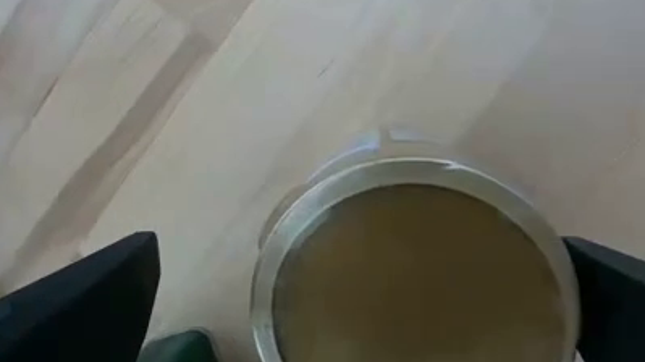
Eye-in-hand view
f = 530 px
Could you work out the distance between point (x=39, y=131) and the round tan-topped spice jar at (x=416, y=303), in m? ~0.185 meters
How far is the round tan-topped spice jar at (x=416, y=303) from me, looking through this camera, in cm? ~9.5 centimeters
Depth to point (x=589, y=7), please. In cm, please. ~18.5 centimeters
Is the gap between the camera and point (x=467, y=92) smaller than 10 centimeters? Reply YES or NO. NO
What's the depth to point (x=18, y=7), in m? ~0.206 meters
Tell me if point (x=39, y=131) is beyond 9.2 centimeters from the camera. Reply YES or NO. YES
